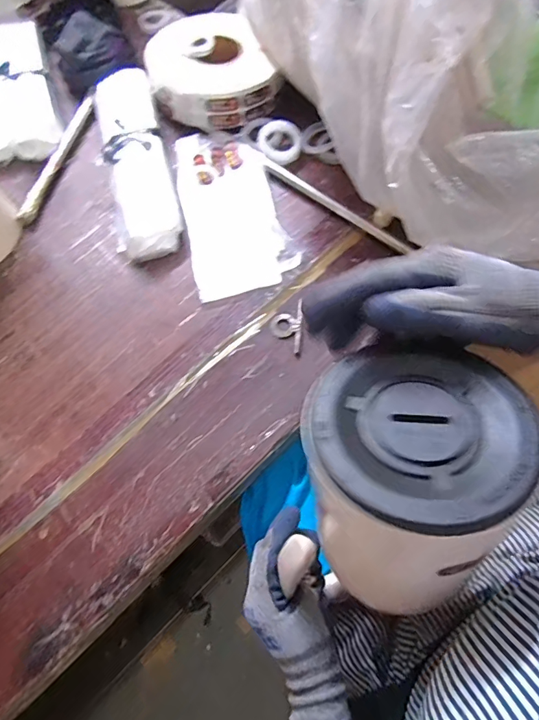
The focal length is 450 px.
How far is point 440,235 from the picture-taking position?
0.409 meters

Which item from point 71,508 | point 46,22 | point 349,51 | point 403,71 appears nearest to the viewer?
point 403,71

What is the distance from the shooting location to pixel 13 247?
0.613 metres

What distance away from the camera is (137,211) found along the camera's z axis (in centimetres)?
57.3

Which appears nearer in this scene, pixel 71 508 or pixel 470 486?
pixel 470 486

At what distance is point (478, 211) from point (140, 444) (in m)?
0.410

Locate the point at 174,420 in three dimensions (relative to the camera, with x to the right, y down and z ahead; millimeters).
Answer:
(-106, 67, 498)

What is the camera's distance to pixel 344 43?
1.349ft

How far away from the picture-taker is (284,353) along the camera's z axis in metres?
0.517

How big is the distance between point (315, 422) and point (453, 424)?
81mm

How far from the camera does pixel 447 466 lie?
0.248 metres

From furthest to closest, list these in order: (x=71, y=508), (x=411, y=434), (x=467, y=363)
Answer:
(x=71, y=508)
(x=467, y=363)
(x=411, y=434)

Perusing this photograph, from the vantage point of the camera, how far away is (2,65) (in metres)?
0.711

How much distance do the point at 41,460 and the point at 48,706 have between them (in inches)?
33.62

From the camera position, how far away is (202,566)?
0.964 m

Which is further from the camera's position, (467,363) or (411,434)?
(467,363)

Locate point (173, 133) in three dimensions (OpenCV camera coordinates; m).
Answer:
(-0.146, -0.343, 0.673)

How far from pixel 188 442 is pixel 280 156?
1.346 feet

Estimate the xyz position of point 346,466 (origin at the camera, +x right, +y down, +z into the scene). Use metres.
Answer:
(0.044, 0.060, 0.252)

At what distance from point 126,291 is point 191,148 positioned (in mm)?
236

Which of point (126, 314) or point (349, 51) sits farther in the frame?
point (126, 314)

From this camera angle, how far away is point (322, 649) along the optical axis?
0.374m

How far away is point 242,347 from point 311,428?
264 millimetres
